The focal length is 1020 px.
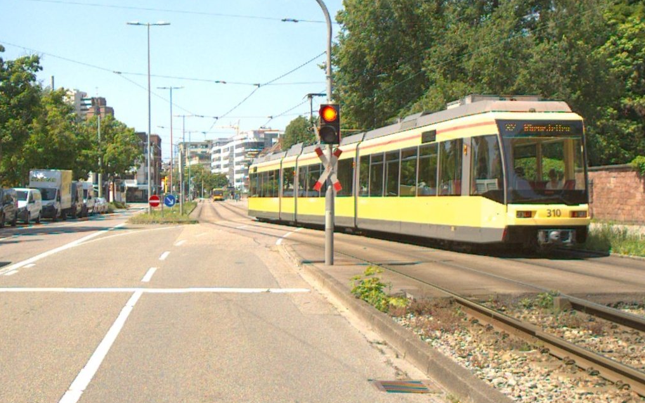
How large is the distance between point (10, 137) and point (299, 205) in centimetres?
2302

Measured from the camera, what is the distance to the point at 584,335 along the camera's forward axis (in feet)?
37.7

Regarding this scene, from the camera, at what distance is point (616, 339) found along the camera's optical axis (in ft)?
36.9

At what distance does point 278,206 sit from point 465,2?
20196mm

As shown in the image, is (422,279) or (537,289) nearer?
(537,289)

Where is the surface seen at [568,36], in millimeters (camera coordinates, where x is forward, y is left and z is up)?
(60735, -14171, 9105)

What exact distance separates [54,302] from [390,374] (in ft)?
21.9

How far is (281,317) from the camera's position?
42.2 feet

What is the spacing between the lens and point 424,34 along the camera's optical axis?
63.2m

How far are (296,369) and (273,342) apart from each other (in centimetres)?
155

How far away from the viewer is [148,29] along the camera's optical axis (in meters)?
54.5

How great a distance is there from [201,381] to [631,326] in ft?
19.6

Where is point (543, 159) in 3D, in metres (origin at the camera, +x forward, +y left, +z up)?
(25.49, -5.34, 0.97)

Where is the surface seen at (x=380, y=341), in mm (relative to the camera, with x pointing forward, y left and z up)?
(11092, -614, -1431)

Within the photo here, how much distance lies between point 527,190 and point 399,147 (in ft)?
25.3

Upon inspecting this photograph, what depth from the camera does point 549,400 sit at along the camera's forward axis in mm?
7778

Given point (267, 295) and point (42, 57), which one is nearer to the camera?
point (267, 295)

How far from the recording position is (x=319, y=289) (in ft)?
54.6

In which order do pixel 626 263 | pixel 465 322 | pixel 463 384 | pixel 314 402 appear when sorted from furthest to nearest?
pixel 626 263 > pixel 465 322 > pixel 463 384 > pixel 314 402

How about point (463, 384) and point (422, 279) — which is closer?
point (463, 384)

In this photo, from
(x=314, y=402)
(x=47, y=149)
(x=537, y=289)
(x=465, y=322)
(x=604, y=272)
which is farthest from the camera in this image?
(x=47, y=149)

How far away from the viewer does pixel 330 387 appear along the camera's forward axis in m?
8.24

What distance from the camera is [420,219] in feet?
87.9
